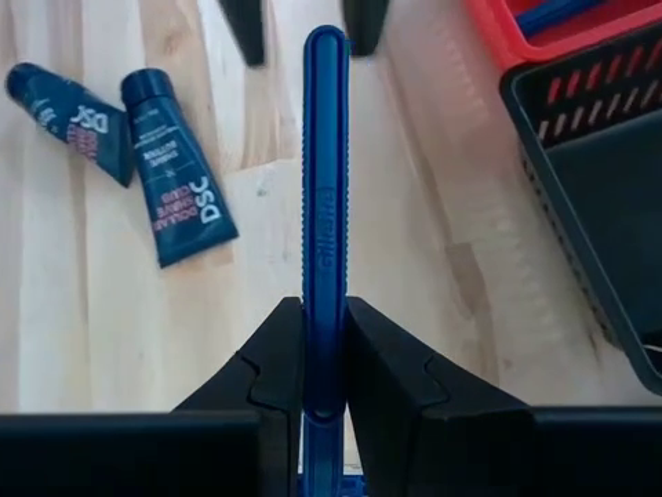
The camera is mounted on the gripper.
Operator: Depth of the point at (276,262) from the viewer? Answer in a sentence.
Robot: The depth at the point at (276,262) is 221mm.
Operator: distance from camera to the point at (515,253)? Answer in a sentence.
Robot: The estimated depth of the point at (515,253) from the camera is 202mm.
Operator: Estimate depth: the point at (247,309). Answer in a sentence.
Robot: Seen from the camera, the point at (247,309) lies at a depth of 218mm.
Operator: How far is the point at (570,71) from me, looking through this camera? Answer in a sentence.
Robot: The camera's distance to the point at (570,71) comes out to 168mm.
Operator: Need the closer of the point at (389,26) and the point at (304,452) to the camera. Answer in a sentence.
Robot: Of the point at (389,26) and the point at (304,452), the lower depth value goes to the point at (304,452).
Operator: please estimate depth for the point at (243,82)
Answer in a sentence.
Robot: In this image, the depth of the point at (243,82) is roughly 254mm.
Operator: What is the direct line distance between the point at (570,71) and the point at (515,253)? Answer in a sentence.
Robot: Going straight from the point at (570,71) to the point at (515,253) covers 74mm.
